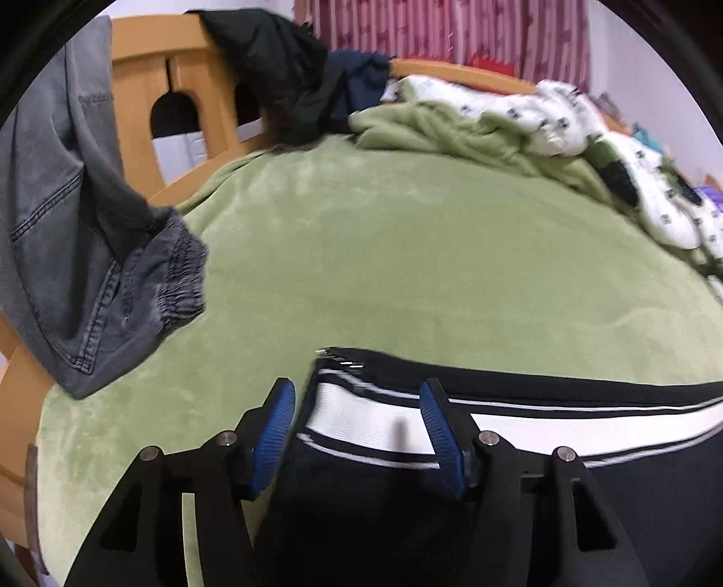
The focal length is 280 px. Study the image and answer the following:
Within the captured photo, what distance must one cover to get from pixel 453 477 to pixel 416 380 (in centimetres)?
9.8

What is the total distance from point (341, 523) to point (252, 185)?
49.4 cm

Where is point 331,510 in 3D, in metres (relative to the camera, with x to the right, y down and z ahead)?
(-0.013, 0.103, 0.119)

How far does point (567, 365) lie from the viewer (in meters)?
0.179

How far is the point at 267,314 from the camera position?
22.7cm

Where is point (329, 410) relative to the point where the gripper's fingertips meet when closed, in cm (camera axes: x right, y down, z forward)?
(-1.5, 2.1, 2.2)

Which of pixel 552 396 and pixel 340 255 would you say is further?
pixel 340 255

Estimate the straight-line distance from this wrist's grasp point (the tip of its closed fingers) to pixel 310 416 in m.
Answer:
0.041

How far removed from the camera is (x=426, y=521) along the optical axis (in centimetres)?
11.3

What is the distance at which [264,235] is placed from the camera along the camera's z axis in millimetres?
312

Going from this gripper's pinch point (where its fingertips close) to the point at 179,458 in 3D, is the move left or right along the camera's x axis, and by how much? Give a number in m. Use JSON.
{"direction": "left", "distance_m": 0.054}

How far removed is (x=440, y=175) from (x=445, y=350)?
0.385 m

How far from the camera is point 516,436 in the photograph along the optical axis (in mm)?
137

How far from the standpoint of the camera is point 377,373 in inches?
6.44

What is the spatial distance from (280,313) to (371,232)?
0.148 m

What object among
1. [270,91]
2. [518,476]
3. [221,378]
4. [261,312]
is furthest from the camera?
[270,91]

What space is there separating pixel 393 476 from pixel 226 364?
142mm

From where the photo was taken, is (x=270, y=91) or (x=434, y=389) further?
(x=270, y=91)

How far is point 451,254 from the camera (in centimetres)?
27.9

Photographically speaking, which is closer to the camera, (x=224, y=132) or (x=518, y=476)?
(x=518, y=476)

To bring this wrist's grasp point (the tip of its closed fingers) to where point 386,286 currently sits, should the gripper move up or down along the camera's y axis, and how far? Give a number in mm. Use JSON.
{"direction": "up", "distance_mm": 59}

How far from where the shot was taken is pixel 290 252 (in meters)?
0.287

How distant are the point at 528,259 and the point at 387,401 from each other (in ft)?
0.811

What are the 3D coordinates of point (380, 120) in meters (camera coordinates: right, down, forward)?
(0.056, -0.460, 0.544)

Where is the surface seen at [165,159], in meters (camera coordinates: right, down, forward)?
(-0.338, -0.272, 0.346)

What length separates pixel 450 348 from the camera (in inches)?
7.83

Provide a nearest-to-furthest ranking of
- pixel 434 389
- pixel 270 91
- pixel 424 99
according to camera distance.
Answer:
pixel 434 389 → pixel 270 91 → pixel 424 99
